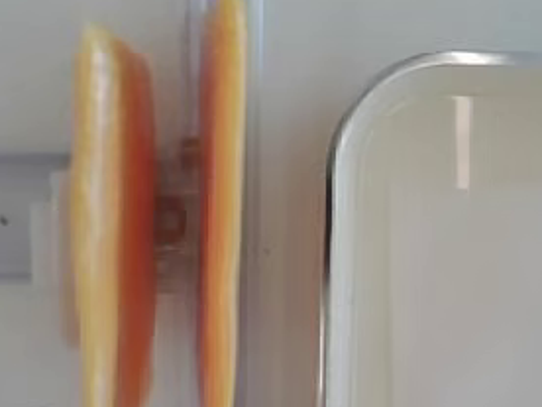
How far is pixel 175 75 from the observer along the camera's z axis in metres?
0.255

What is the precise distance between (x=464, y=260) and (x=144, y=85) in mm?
102

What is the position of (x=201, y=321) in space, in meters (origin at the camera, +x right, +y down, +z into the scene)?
(-0.019, 0.032, 0.257)

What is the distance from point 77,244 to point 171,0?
0.107m

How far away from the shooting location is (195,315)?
0.863 feet

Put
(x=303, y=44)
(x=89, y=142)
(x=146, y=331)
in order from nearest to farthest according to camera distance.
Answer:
1. (x=89, y=142)
2. (x=146, y=331)
3. (x=303, y=44)

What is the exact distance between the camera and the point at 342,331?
0.867 feet

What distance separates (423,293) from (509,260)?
1.02 inches

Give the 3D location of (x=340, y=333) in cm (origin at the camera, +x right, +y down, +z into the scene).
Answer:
(1.9, 3.6, 26.4)

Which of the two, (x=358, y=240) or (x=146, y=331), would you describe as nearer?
(x=146, y=331)

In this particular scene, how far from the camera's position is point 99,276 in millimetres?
164

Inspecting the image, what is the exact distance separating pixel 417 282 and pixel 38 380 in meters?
0.108

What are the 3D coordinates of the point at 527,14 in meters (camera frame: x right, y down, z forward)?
(0.068, -0.050, 0.256)

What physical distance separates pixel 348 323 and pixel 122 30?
0.099 m

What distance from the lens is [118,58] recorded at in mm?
167

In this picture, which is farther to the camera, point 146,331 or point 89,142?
point 146,331

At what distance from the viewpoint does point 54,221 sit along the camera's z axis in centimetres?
25.9

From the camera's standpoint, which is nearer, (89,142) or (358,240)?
(89,142)

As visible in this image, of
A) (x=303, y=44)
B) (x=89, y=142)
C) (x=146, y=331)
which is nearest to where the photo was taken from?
(x=89, y=142)

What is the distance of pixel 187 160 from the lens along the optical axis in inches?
10.03

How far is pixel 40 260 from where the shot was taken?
26.0 cm

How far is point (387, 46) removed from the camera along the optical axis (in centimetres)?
25.7

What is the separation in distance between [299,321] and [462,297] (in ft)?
0.152
